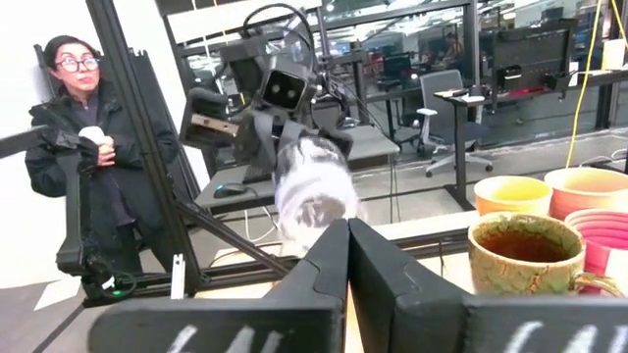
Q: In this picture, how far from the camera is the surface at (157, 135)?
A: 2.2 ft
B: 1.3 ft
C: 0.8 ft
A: A
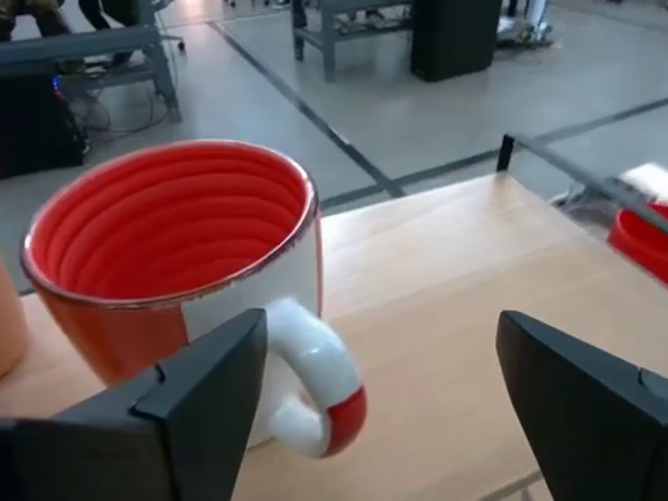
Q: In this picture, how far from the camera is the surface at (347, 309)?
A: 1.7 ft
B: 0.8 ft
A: B
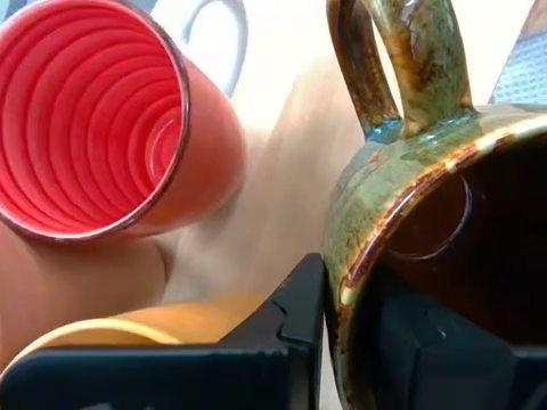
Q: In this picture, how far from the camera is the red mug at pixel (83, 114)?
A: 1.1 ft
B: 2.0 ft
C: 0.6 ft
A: C
